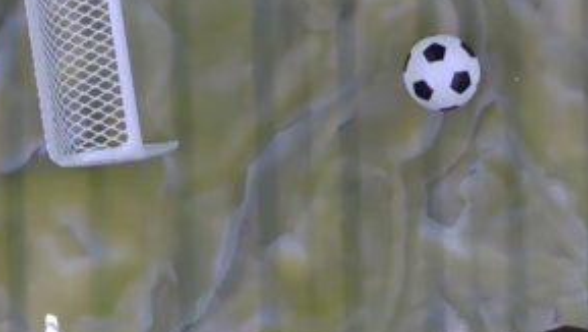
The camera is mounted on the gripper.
Which sits in front relative to the camera, point (440, 51) or point (23, 225)? Answer in a sentence.
Point (440, 51) is nearer.
